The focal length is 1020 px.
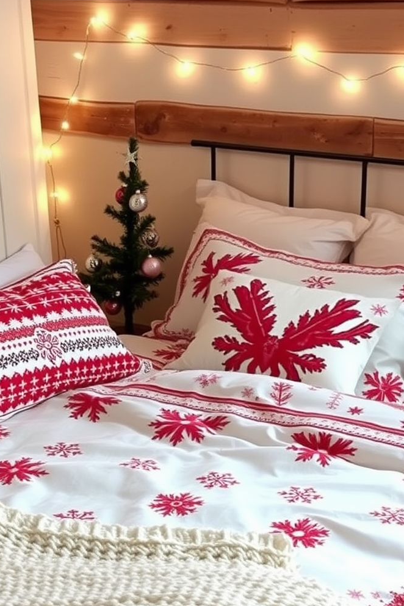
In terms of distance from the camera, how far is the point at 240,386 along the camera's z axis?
2.42 m

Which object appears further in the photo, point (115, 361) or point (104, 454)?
point (115, 361)

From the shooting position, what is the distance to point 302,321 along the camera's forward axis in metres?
2.54

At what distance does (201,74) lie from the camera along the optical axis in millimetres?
3217

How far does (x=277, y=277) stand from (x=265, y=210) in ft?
1.18

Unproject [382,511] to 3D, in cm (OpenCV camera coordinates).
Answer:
(35, 40, 195)

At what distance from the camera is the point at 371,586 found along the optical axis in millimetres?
1716

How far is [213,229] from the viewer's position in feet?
9.79

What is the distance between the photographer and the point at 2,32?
2983 mm

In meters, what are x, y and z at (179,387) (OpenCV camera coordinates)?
(-0.05, 0.21, 2.48)

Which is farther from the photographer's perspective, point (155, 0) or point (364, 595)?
point (155, 0)

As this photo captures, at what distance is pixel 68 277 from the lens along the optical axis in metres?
2.83

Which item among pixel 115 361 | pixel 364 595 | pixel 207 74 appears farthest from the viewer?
pixel 207 74

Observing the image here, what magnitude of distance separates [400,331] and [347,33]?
2.98 ft

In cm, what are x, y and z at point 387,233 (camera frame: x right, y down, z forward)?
(51, -19, 283)

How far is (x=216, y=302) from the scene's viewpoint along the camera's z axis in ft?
8.74

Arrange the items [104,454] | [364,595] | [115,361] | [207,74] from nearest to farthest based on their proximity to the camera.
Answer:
[364,595] → [104,454] → [115,361] → [207,74]

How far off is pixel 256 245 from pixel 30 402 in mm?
814

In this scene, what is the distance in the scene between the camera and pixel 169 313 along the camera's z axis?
3.01 metres

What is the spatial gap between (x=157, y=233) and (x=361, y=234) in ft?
2.58

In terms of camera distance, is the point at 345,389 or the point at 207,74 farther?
the point at 207,74

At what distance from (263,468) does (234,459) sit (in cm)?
8

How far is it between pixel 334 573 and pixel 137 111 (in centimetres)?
200
